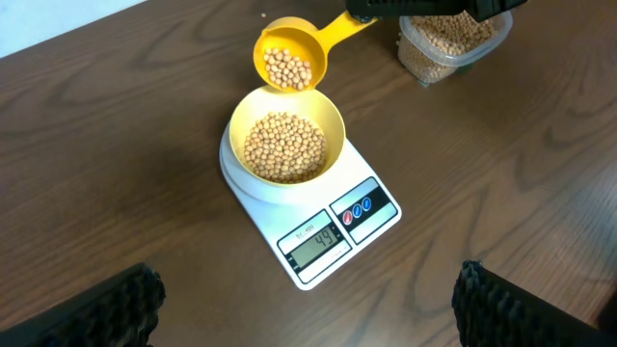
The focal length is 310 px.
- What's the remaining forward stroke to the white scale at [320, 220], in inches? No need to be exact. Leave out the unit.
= 9
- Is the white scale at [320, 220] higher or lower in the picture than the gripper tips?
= Higher.
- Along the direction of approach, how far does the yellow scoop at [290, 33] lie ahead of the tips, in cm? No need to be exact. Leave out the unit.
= 24
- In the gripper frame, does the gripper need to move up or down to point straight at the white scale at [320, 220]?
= down
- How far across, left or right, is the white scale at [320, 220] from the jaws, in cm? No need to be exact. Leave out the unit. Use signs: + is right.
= 1
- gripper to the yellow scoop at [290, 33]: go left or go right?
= left
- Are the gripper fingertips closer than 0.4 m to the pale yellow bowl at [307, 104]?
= Yes.
